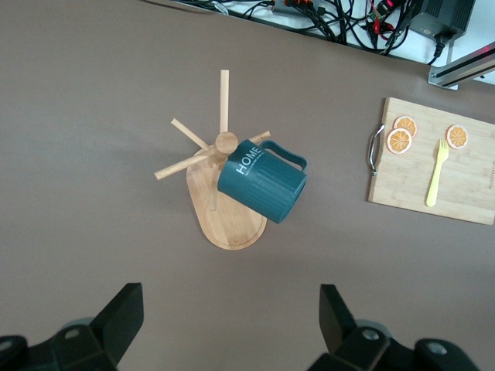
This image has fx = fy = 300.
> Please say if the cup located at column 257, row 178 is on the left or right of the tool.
right
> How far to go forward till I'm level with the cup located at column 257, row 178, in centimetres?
approximately 21.5 cm
